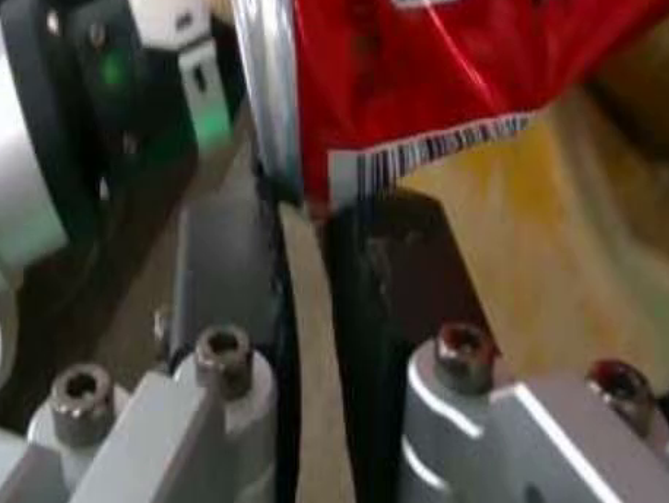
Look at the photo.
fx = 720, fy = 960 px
Q1. Tell me the distance from the viewpoint to the spot at pixel (x=107, y=499).
A1. about 6.6 cm

Q2. How far off is the spot at pixel (x=81, y=220) from the spot at pixel (x=91, y=57)?
A2. about 3.9 cm

Q3. Let me know whether the spot at pixel (x=184, y=439) is farther from the camera than 10 cm.
A3. no

Q4. the depth at the spot at pixel (x=430, y=377)?
A4. about 9.0 cm

Q5. Is the spot at pixel (x=614, y=455) less than 10 cm from the camera?
A5. yes

Q6. Which is closer to the camera if you compare the spot at pixel (x=107, y=278) and the spot at pixel (x=91, y=57)?
A6. the spot at pixel (x=91, y=57)

Q7. I'm wondering how far the spot at pixel (x=107, y=499) is from the spot at pixel (x=614, y=455).
A7. about 4.9 cm

Q8. Find the distance between the spot at pixel (x=81, y=220) and the camera.
A8. about 22.1 cm

